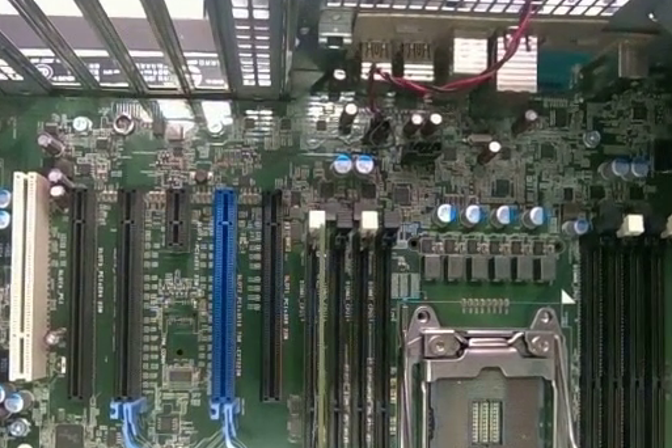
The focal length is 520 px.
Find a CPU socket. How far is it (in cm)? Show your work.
Pixel: (486, 426)
Edges: (399, 423), (572, 419)
Size in the image = √((572 - 399)² + (423 - 419)²) = 173 px
Physical size ≈ 7.7 cm
Depth = focal length · physical size / size in the image = 520 · 7.7 / 173 = 23.1 cm
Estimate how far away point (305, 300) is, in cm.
22.7
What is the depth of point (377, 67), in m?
0.216
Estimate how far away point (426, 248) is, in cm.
22.9
